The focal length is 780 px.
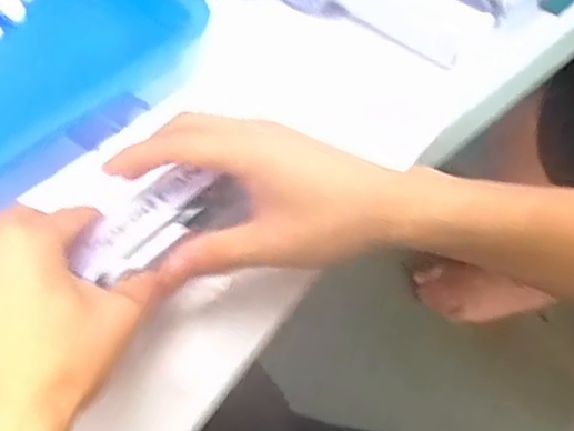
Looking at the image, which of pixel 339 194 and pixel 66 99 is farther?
pixel 66 99

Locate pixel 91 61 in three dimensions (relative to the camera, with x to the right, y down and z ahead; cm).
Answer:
(-13.4, -10.6, 52.4)

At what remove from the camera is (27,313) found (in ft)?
1.01

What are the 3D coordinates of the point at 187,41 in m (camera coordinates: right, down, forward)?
(-0.067, -0.116, 0.511)

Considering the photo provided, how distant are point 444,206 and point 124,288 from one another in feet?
0.52

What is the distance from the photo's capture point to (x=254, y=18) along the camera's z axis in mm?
566

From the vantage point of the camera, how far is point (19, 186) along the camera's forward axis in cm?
46.0

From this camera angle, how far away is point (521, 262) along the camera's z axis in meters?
0.40

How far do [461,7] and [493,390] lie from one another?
792 millimetres

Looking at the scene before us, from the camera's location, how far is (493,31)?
500 millimetres

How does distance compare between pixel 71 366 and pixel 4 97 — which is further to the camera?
pixel 4 97

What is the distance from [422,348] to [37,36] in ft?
2.58

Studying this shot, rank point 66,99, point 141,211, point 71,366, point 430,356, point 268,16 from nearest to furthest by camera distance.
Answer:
1. point 71,366
2. point 141,211
3. point 66,99
4. point 268,16
5. point 430,356

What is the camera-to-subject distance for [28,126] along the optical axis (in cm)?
48.8

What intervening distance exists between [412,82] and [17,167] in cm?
26.0

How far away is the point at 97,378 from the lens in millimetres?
312

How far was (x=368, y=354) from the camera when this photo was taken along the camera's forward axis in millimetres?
1157

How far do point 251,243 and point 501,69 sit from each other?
0.24 m

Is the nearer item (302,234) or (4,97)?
(302,234)

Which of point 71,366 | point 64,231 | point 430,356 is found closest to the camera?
point 71,366

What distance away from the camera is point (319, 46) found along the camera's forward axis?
55.1 cm

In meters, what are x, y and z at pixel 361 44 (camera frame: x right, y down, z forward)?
(0.050, -0.116, 0.528)

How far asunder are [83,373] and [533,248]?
22.1 cm
